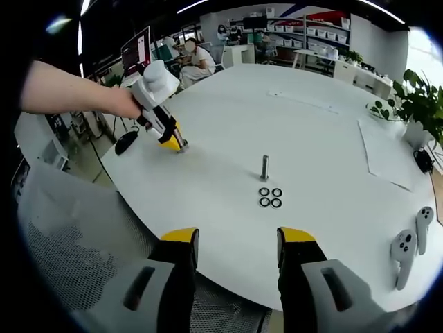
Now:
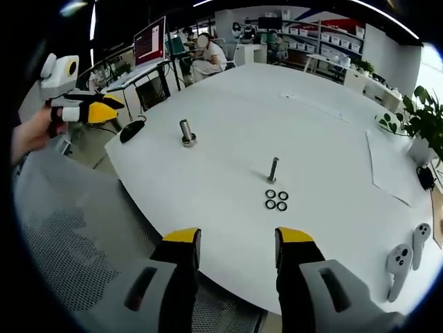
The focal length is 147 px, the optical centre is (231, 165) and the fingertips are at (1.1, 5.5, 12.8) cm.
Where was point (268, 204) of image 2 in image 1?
[262, 202]
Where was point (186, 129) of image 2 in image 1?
[177, 136]
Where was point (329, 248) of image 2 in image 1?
[327, 241]
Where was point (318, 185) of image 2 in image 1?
[312, 179]
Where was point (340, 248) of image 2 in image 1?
[339, 240]
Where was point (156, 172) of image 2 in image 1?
[151, 180]
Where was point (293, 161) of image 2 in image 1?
[285, 158]
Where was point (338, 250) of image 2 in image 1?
[336, 242]
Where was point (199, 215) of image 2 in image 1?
[196, 217]
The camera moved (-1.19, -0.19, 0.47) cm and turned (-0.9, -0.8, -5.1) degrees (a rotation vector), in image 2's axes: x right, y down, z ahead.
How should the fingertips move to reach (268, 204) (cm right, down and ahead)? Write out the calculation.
Same point in image 1: (262, 202)
Lens distortion: small
Without the rotation = (262, 202) rotated by (0.9, 0.8, 5.1) degrees = (261, 202)
Parallax in x = 261 - 268 = -7 px, too small to triangulate
Estimated depth: about 24.1 cm
Right of the camera: about 6.4 cm
Down from the camera: about 6.8 cm
From the fingertips = (right, down, depth) - fingertips = (6.4, 6.8, 24.1) - (1.1, 5.5, 12.8) = (5.3, 1.3, 11.3) cm
Between the fingers? no
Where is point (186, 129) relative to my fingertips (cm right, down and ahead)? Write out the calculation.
Same point in image 1: (177, 136)
Lens distortion: small
Without the rotation = (177, 136) rotated by (0.9, 0.8, 5.1) degrees = (182, 129)
Parallax in x = 182 - 186 = -4 px, too small to triangulate
Estimated depth: about 31.9 cm
Right of the camera: about -10.3 cm
Down from the camera: about -8.2 cm
From the fingertips = (right, down, depth) - fingertips = (-10.3, -8.2, 31.9) - (1.1, 5.5, 12.8) = (-11.4, -13.7, 19.1) cm
Between the fingers? no
